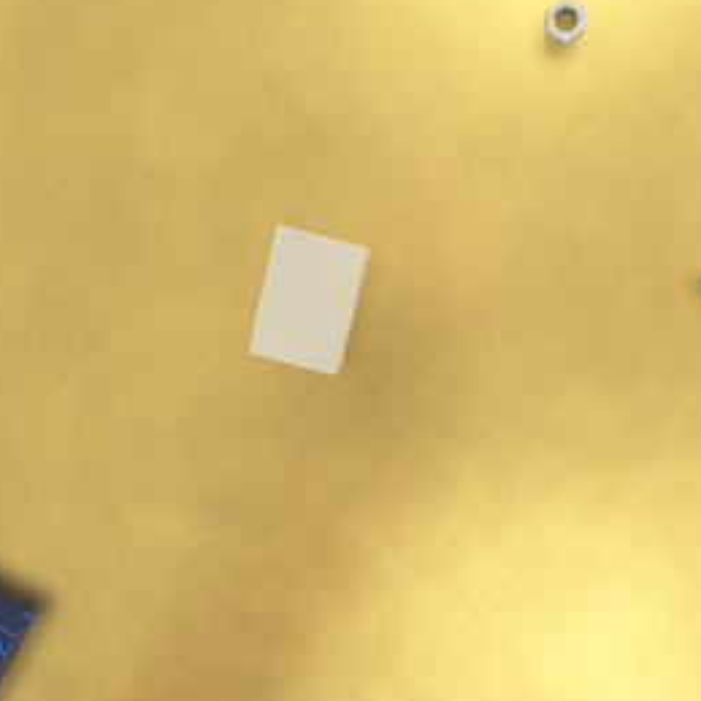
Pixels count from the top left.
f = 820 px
(1) Find out if the block at pixel (309, 299) is farther than 18 centimeters from the camera
Answer yes or no.
Solution: Yes.
(2) Find the distance between the nut at pixel (564, 9) and the block at pixel (309, 299). I need it in centimeters.
Solution: 17.1
(3) What's the camera's distance to the nut at pixel (564, 9)? I need it in centimeters.
Solution: 37.9
(4) Range to the point at (12, 304)? I need it in centimeters.
Solution: 41.5
(5) depth of the point at (415, 529)
I need it in centimeters.
Solution: 40.7
